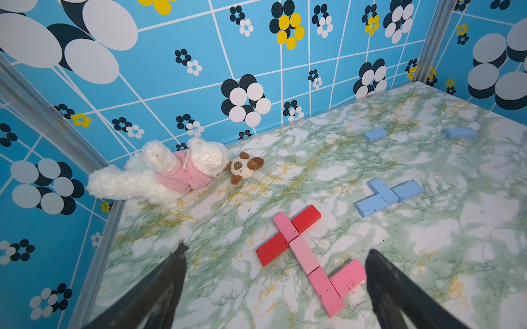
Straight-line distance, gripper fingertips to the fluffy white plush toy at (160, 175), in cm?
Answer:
Looks like 39.6 centimeters.
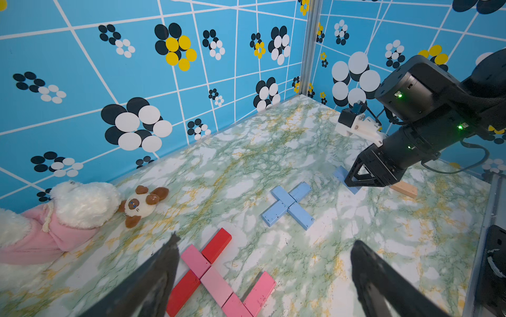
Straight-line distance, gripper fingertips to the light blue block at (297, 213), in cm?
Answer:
Looks like 35.6 centimeters.
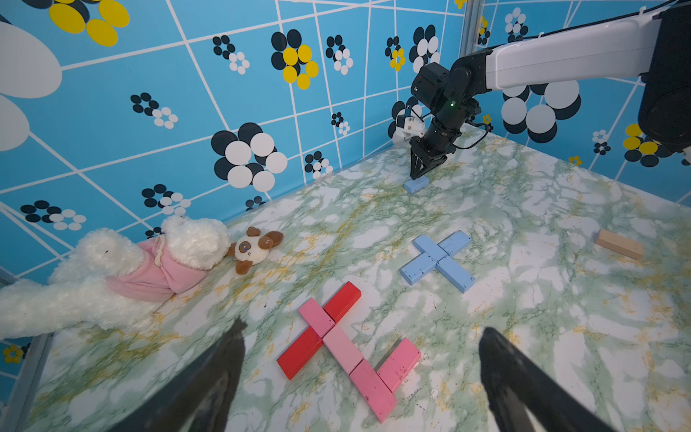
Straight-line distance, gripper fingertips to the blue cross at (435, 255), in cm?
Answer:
Looks like 38.3 centimeters.
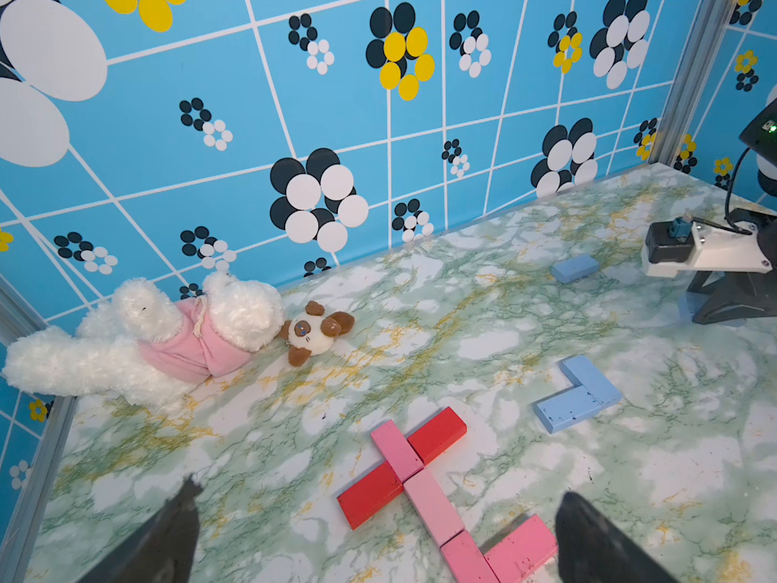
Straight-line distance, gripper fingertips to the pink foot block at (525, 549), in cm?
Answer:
Looks like 29.7 centimeters.
